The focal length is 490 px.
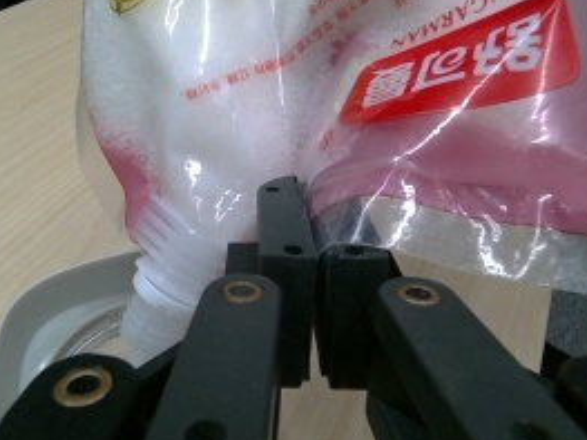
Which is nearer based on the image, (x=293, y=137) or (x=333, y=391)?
(x=293, y=137)

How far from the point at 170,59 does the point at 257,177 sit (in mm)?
46

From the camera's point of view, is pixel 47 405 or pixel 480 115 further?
pixel 480 115

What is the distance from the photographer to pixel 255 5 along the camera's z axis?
143mm

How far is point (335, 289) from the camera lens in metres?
0.09

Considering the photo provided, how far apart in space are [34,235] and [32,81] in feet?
0.66

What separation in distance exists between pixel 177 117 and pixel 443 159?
3.15 inches

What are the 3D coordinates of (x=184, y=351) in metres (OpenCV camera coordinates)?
(-0.015, 0.017, 0.063)

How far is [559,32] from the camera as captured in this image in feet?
0.29

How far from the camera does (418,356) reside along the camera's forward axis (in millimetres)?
65

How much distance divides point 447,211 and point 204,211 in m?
0.07

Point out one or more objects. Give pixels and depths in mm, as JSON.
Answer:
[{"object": "threaded spout", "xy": [161, 278], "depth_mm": 135}, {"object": "white container", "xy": [52, 318], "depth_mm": 151}]

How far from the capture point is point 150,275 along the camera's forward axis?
0.14 m

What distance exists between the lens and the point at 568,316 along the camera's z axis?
1024 millimetres

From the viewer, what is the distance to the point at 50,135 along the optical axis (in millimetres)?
370

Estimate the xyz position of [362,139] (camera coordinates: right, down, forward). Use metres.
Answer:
(0.015, -0.018, 0.109)

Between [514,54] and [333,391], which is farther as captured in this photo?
[333,391]

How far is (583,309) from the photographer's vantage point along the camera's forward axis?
1042mm
